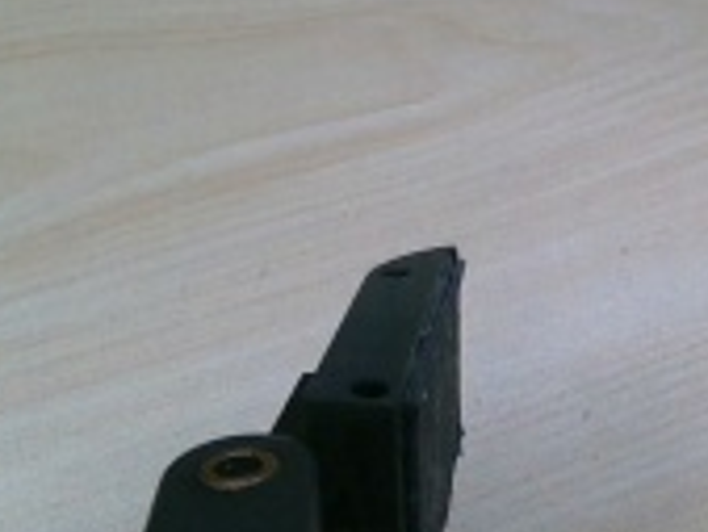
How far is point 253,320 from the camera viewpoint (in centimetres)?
16.0

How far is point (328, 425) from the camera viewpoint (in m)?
0.080

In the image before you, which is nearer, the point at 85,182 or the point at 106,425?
the point at 106,425

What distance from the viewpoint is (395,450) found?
3.11 inches

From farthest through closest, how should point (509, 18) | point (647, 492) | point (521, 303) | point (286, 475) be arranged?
point (509, 18), point (521, 303), point (647, 492), point (286, 475)

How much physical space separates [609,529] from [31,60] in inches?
5.63

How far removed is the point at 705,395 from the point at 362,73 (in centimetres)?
9.6

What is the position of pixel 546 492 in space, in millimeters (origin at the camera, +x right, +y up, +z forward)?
(30, -35, 138)

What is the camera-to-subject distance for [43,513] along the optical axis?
14.3 cm

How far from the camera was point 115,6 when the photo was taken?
20.6 cm

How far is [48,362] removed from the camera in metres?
0.157

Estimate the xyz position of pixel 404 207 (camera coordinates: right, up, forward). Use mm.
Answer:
(10, 11, 172)

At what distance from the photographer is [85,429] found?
0.492 ft

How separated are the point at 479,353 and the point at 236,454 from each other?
3.15 inches

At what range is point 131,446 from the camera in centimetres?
14.8

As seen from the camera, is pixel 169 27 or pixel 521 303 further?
pixel 169 27

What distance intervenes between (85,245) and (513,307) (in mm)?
74

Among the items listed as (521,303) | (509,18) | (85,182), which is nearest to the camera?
(521,303)

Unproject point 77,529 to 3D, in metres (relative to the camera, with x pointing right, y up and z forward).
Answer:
(-0.039, -0.038, 0.141)

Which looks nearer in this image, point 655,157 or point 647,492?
point 647,492

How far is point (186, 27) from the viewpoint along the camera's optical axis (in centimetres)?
20.2

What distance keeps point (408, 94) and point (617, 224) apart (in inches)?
2.02

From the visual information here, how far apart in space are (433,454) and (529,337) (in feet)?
0.228
